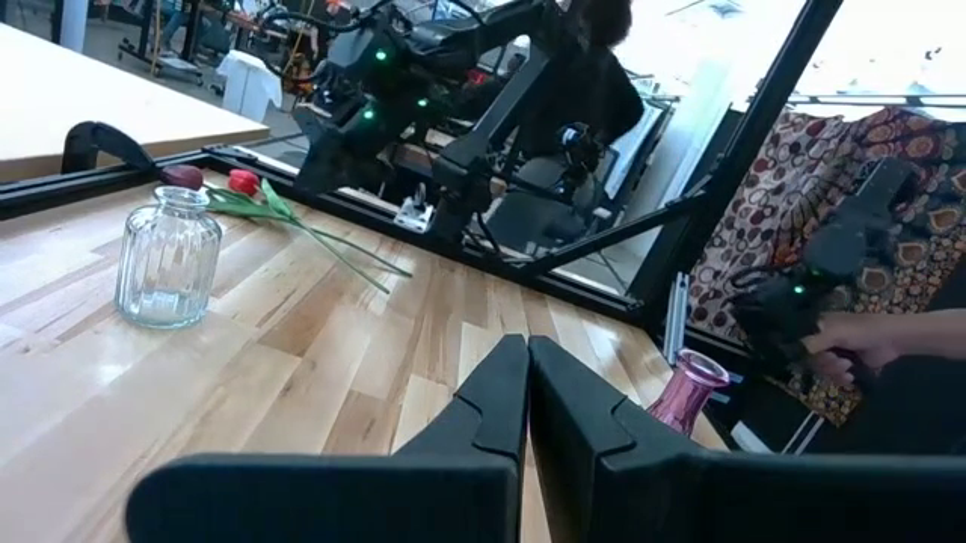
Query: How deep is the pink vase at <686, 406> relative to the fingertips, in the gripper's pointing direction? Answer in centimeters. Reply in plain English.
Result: In the gripper's forward direction, the gap from the tips to the pink vase at <686, 406> measures 13.0 centimeters.
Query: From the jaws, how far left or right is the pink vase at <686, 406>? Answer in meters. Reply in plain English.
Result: The left/right displacement of the pink vase at <686, 406> relative to the tool tip is 0.099 meters right.
